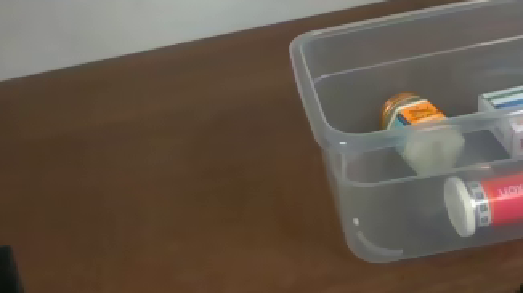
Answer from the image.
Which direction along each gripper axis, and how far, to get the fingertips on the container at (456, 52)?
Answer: 126 millimetres right, 69 millimetres down, 271 millimetres forward
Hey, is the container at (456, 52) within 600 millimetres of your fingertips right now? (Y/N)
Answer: Y
